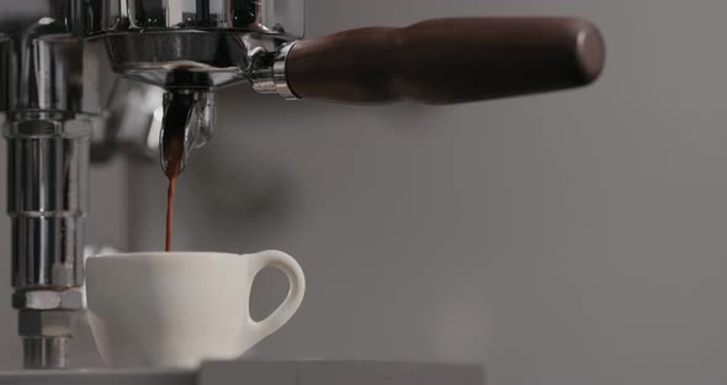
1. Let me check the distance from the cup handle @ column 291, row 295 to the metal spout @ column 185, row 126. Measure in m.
About 0.088 m apart.
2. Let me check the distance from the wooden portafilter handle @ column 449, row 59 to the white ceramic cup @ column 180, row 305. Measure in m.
About 0.163 m apart.
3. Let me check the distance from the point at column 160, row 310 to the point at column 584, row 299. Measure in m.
About 0.354 m apart.
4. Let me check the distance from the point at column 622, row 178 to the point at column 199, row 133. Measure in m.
About 0.344 m apart.
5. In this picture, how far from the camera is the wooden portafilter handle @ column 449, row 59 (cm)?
It's about 67.2 cm away.
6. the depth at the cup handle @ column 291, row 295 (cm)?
Approximately 81.5 cm.
